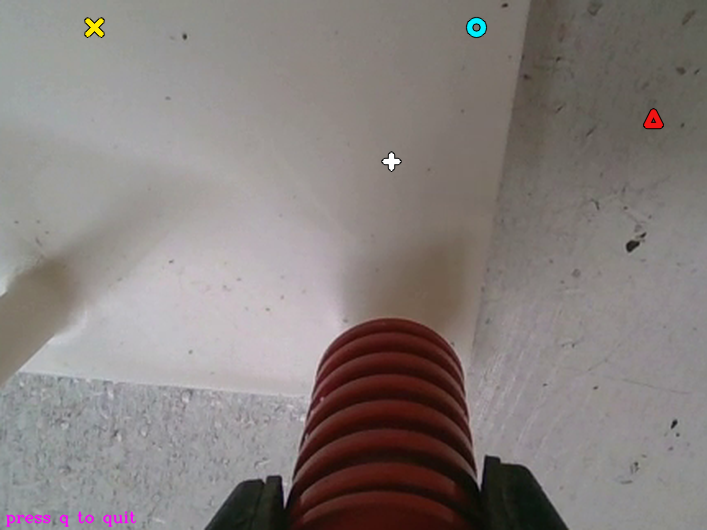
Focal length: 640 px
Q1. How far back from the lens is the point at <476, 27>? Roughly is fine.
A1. 5 inches

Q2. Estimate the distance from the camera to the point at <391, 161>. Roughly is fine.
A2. 6 inches

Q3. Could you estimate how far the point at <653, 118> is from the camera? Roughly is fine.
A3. 6 inches

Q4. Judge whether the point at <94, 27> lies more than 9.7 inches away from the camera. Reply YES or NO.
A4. NO

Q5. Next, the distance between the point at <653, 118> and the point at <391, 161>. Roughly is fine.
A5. 2 inches

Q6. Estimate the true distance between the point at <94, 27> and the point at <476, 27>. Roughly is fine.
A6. 3 inches

